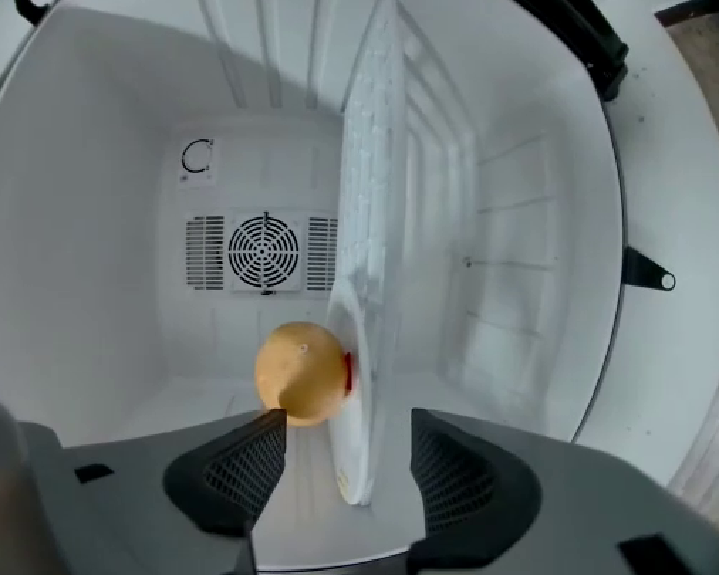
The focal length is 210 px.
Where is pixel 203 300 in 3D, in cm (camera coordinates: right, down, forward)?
(-18.7, 1.3, 22.2)

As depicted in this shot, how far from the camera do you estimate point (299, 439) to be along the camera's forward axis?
0.17 metres

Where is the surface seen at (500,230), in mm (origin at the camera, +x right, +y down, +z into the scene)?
(154, -64, 211)

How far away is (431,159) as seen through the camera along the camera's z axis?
25.9cm

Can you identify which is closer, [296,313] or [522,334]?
[522,334]

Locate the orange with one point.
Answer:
(300, 371)

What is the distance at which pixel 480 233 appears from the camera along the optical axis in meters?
0.24

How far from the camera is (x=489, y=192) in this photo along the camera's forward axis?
221 mm

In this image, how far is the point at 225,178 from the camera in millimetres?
213

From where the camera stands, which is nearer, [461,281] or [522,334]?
[522,334]

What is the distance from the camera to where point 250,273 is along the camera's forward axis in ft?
0.75

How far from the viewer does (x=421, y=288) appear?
0.897 feet

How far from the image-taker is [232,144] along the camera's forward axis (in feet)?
0.69

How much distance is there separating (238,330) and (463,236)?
0.999 feet

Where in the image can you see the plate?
[355,413]

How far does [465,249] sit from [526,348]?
0.449 feet

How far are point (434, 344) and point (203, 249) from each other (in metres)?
0.32

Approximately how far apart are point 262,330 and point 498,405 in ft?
0.94

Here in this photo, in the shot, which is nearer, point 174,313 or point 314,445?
point 314,445
